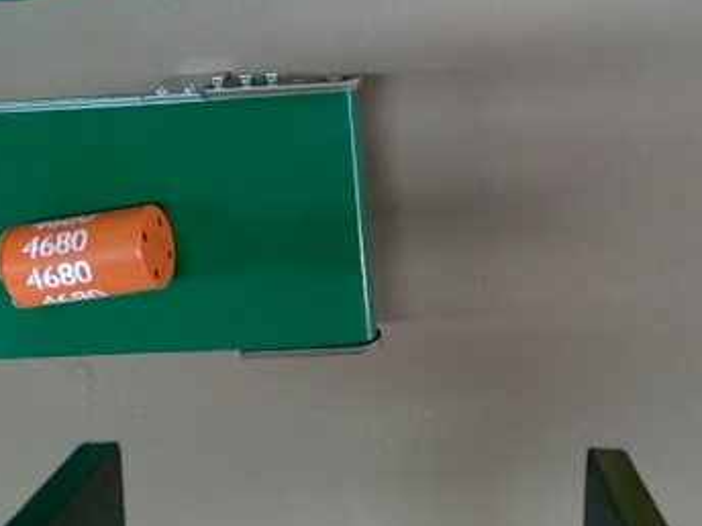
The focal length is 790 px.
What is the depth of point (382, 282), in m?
0.523
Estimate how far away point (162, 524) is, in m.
0.593
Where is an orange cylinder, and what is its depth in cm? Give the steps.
Location: (111, 253)
Endpoints: (79, 217), (92, 298)
Apparent size = √((92 - 79)² + (298 - 217)²) = 82 px
Actual size ≈ 4.3 cm
Distance = focal length × actual size / apparent size = 790 × 4.3 / 82 = 41.4 cm
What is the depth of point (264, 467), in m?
0.574
